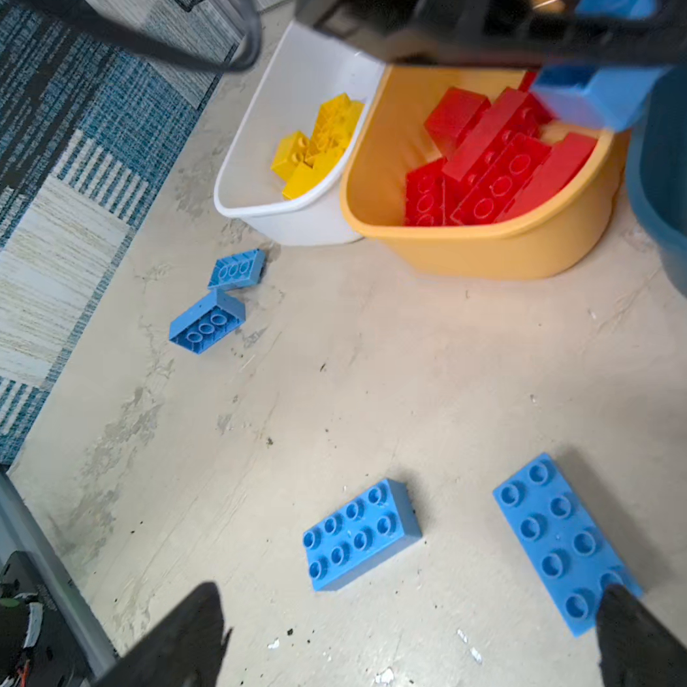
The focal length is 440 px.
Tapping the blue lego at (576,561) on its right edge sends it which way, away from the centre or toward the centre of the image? toward the centre
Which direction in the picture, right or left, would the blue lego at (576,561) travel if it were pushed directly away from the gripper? right
